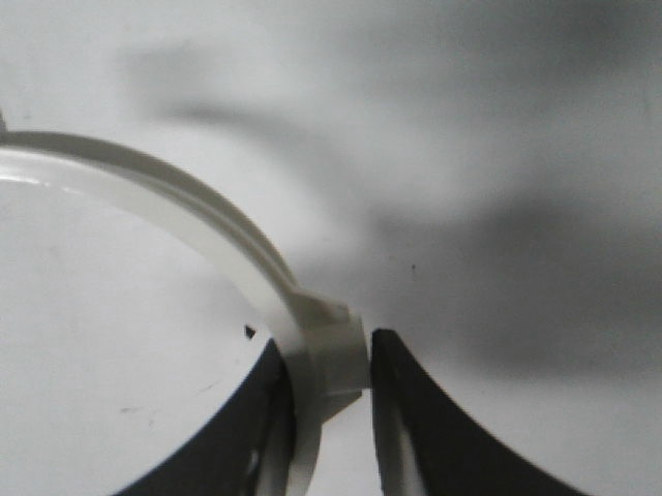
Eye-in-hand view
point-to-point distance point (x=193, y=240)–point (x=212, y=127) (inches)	2.8
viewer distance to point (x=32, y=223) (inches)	6.6
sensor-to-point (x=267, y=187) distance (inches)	6.2
